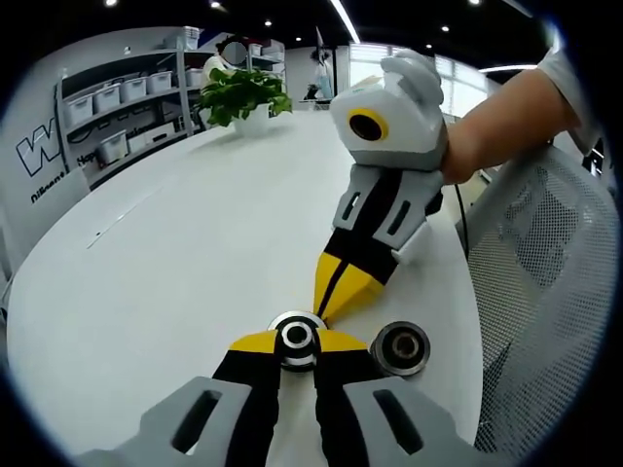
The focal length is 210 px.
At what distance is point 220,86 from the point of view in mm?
543

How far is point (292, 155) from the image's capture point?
45.4 centimetres

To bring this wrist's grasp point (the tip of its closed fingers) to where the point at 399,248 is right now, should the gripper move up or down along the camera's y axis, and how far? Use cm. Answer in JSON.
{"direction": "up", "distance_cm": 5.2}

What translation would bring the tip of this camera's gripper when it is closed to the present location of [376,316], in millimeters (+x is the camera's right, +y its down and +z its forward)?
(50, 3, 32)

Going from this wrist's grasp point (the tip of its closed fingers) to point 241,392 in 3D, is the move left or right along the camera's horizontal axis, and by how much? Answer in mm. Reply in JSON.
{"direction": "left", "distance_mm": 26}

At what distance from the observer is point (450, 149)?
133 millimetres

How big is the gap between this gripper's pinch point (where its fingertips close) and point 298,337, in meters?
0.012

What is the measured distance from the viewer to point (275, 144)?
1.799 feet

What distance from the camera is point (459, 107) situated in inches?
128.10

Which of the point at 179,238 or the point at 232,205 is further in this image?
the point at 232,205

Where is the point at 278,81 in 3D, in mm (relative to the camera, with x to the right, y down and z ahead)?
(-105, -562, 580)

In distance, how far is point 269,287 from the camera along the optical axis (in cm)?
17.3

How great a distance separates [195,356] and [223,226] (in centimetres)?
16.4

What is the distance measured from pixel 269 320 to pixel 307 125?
0.875 metres

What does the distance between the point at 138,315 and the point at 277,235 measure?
0.578ft

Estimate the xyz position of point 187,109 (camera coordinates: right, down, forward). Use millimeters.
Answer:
(-1337, -1421, 1668)

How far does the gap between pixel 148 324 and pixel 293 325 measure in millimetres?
140

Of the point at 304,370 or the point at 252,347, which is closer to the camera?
the point at 252,347

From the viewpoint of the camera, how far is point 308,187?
0.318m

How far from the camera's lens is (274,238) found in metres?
0.223

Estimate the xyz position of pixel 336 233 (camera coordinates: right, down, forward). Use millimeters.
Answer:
(21, -4, 157)

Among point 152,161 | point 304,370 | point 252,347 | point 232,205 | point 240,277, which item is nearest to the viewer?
point 252,347

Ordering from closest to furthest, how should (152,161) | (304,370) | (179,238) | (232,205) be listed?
1. (304,370)
2. (179,238)
3. (232,205)
4. (152,161)

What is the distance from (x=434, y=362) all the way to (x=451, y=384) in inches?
0.98

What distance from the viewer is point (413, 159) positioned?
0.383 ft

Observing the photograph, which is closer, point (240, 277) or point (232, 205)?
point (240, 277)

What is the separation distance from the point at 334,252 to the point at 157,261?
205 mm
